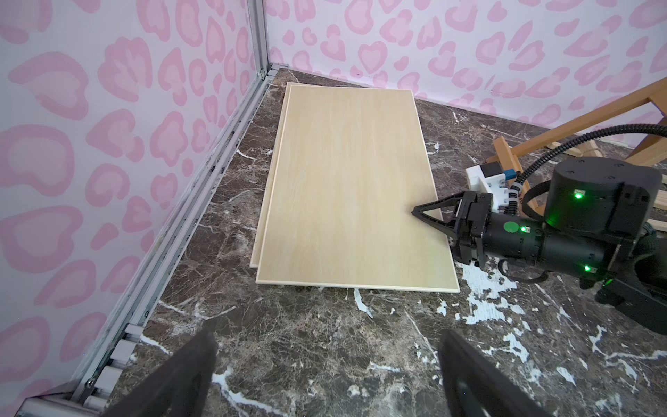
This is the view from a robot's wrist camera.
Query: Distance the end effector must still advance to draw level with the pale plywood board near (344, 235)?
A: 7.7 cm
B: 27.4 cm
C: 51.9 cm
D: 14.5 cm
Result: B
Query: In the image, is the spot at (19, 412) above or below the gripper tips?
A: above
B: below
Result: B
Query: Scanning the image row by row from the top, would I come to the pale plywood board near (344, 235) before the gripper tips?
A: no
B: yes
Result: B
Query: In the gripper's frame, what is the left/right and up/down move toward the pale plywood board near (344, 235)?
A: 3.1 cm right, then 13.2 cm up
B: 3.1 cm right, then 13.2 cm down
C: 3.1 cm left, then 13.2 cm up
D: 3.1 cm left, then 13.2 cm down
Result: B
